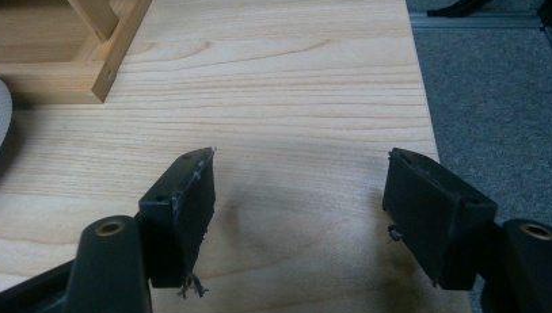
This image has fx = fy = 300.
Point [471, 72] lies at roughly 941 mm from the camera.
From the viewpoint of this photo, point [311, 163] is 120 mm away.
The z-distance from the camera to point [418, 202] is 74 mm.
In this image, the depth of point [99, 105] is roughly 146 mm.
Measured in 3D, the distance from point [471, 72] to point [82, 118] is 1100 mm.
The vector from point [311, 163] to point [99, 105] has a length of 110 mm.
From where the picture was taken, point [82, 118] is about 143 mm away.
